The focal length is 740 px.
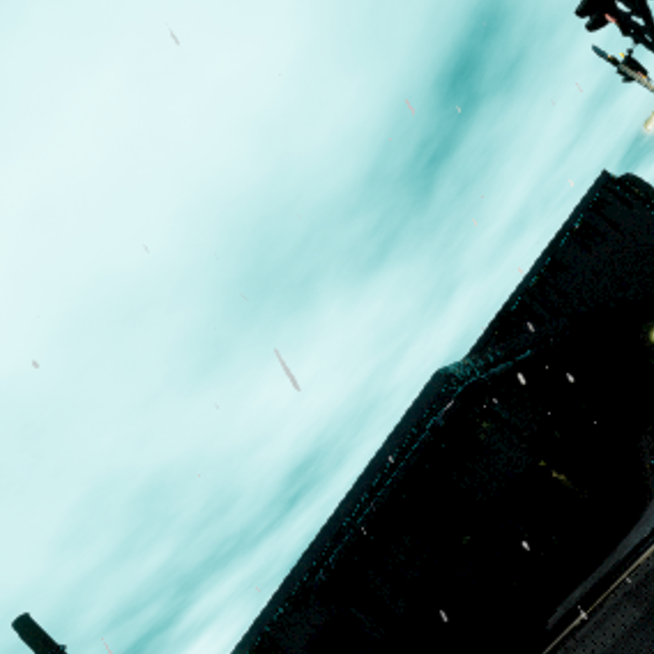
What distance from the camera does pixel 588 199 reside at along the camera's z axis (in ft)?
187

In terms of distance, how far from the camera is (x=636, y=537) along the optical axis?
26253 mm

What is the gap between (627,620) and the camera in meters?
19.3

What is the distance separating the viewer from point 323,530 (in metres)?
36.1

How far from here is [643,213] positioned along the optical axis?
5582 cm

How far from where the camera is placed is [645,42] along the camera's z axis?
14.6 metres
